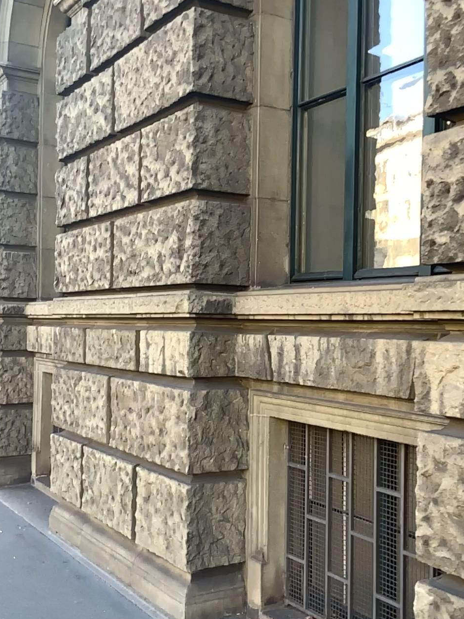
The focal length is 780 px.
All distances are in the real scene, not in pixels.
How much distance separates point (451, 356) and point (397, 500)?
1144mm

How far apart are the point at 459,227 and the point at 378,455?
1.42 metres

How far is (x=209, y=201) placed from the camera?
4197 millimetres

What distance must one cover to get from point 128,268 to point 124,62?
1.33 m

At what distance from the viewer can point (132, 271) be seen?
15.5ft

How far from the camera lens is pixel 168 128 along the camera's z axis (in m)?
4.49

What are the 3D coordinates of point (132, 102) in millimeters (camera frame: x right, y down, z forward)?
(-620, -1284, 4822)

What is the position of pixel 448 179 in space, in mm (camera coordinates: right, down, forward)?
(714, -428, 2550)

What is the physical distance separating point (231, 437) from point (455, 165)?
2147 mm

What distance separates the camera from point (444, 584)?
8.35ft

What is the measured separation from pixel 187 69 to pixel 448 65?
2103 mm

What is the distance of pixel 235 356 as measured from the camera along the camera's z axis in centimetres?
415

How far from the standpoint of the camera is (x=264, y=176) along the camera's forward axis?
4.33 metres

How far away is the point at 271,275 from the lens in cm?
435

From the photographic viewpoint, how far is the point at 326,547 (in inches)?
154

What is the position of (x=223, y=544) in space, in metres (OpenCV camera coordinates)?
(-0.04, 1.26, 4.18)

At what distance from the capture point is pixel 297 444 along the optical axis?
13.4ft

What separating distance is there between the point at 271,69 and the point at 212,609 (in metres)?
3.00
